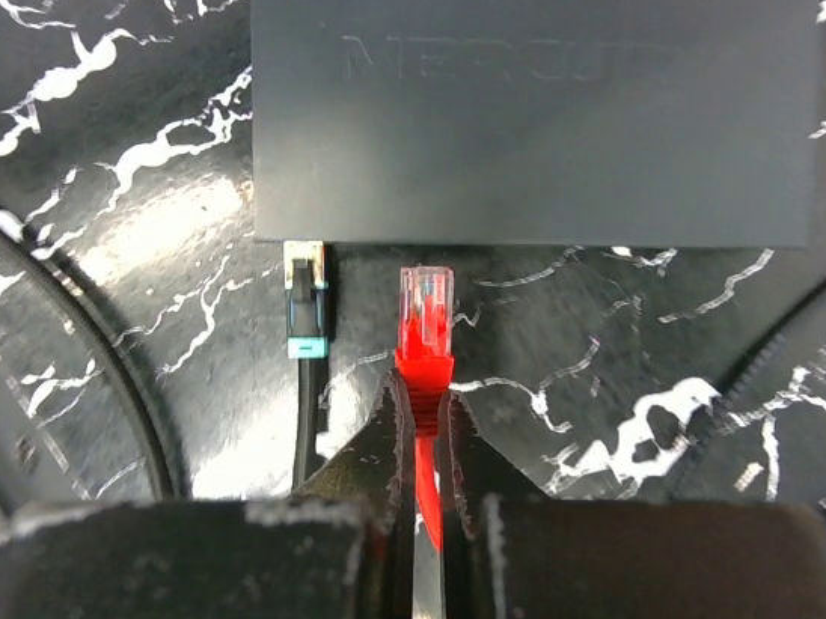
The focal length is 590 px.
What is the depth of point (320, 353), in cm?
18.7
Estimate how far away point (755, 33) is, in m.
0.162
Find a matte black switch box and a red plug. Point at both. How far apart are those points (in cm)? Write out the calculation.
Matte black switch box: pixel (446, 100), depth ~ 16.1 cm
Red plug: pixel (422, 357), depth ~ 14.1 cm
Gap in the image plane ~ 7.0 cm
Depth gap = 16.1 - 14.1 = 2.0 cm
Straight-line distance = sqrt(gap in the image plane**2 + depth gap**2) = sqrt(7.0**2 + 2.0**2) = 7.3 cm
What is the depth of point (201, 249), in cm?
18.8
